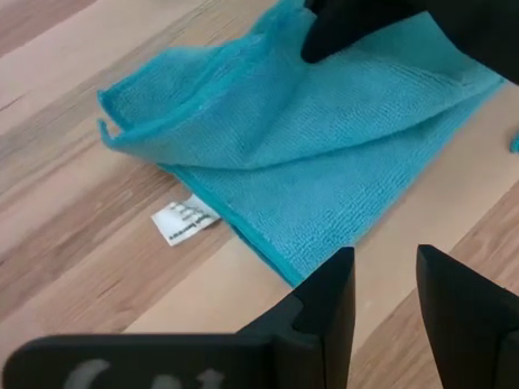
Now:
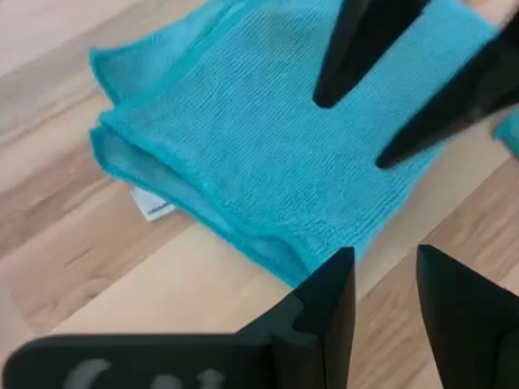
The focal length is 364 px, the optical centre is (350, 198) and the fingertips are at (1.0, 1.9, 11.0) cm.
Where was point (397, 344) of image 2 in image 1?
[422, 366]
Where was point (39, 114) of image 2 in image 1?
[64, 153]
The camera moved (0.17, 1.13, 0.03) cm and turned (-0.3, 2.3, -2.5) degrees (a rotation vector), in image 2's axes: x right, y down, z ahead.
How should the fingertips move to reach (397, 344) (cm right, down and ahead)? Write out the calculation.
Same point in image 1: (422, 366)
Lens distortion: small
Corrected for the turn = (422, 366) rotated by (0.3, -2.3, 2.5) degrees = (400, 365)
Parallax in y = 365 - 344 = 21 px
Pixels from centre = 365 - 198 = 167 px
Depth = (focal length * move down - pixels from centre * move ahead) / parallax = (364 * 1.13 - 167 * 0.03) / 21 = (411.32 - 5.01) / 21 = 406.31 / 21 = 19.3 cm
Right of the camera = (x - centre x) * depth / focal length = (397 - 350) * 19.3 / 364 = 2.5 cm
Down from the camera = (y - centre y) * depth / focal length = (344 - 198) * 19.3 / 364 = 7.7 cm
Offset = (right, down, depth) - fingertips = (2.5, 7.7, 19.3) - (1.0, 1.9, 11.0) = (1.5, 5.8, 8.3) cm
Would closing now pinch that exact spot? no
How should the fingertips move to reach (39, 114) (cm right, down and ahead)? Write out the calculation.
Same point in image 1: (64, 153)
Lens distortion: small
Corrected for the turn = (64, 153) rotated by (0.3, -2.3, 2.5) degrees = (42, 136)
Parallax in y = 136 - 114 = 22 px
Pixels from centre = 136 - 198 = -62 px
Depth = (focal length * move down - pixels from centre * move ahead) / parallax = (364 * 1.13 - (-62) * 0.03) / 22 = (411.32 - (-1.86)) / 22 = 413.18 / 22 = 18.8 cm
Right of the camera: about -16.3 cm
Down from the camera: about -4.4 cm
Offset = (right, down, depth) - fingertips = (-16.3, -4.4, 18.8) - (1.0, 1.9, 11.0) = (-17.3, -6.3, 7.8) cm
Would closing now pinch that exact spot? no
